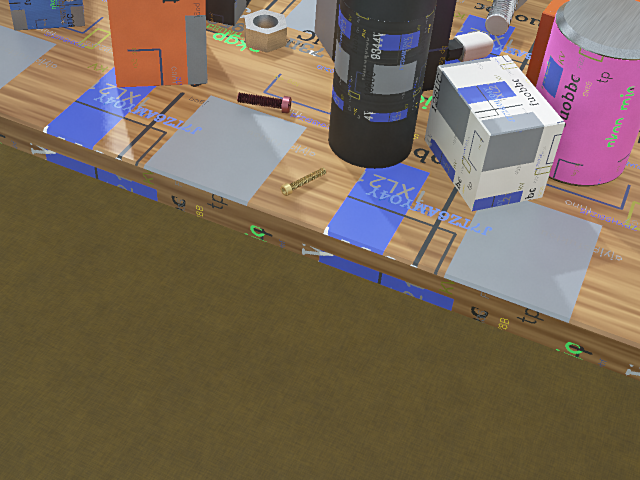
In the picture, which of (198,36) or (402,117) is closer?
(402,117)

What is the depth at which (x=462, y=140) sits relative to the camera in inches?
23.77

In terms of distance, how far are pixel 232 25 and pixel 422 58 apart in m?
0.223

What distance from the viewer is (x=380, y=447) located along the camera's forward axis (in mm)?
1425

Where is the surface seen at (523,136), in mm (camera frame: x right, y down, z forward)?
(127, -64, 577)

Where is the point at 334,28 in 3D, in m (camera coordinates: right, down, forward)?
(0.011, -0.162, 0.708)

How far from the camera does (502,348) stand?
5.188 feet

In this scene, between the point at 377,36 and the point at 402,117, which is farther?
the point at 402,117

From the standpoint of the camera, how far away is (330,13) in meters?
0.709

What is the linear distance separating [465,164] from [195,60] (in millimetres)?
216

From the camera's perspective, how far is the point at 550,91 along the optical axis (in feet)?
1.978

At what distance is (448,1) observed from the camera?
654 millimetres

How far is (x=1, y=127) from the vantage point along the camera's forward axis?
0.662 meters

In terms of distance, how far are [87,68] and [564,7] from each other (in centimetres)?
34.9

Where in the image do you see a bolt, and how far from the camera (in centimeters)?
[301,182], 61.3 centimeters

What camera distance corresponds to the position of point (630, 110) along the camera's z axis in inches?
23.24

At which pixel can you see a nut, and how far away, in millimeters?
[265,30], 721 millimeters

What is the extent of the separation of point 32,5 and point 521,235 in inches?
16.26

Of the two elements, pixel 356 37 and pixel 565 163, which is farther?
pixel 565 163
